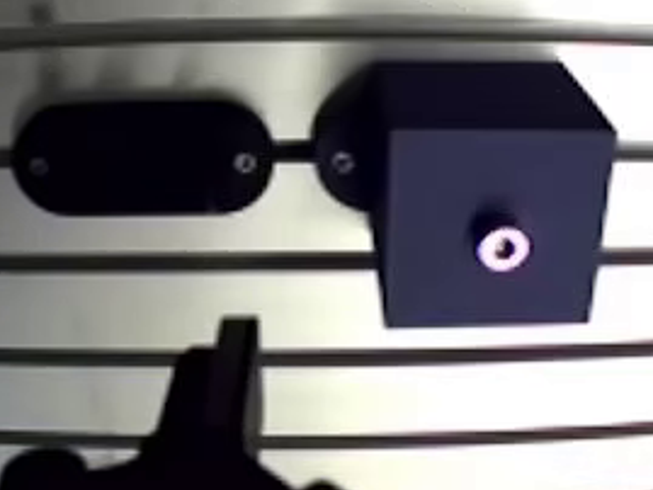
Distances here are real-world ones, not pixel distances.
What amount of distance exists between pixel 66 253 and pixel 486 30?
0.199 m

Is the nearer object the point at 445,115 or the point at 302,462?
the point at 445,115

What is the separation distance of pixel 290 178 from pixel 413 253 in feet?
0.272

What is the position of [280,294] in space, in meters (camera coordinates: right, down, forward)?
(-0.020, 0.021, 0.398)

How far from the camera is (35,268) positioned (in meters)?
0.392

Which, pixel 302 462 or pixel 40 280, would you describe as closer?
pixel 40 280

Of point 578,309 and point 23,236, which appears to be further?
point 23,236

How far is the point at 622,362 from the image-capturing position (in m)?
0.421

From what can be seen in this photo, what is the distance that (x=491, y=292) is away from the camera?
1.041 feet

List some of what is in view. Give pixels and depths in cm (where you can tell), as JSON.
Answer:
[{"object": "black holder", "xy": [139, 158], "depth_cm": 35.0}, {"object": "dark block", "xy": [479, 166], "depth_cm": 29.4}, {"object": "shiny ring", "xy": [508, 251]}]

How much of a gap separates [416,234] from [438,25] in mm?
94

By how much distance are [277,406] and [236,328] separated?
275 millimetres

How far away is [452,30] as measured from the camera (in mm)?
352

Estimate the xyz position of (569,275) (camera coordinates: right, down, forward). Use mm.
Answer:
(84, 11, 315)

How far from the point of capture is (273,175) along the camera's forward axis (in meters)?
0.371

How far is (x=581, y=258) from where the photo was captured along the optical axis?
0.311 m

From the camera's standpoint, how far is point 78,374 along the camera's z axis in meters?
0.418

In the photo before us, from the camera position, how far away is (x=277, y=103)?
1.172 ft
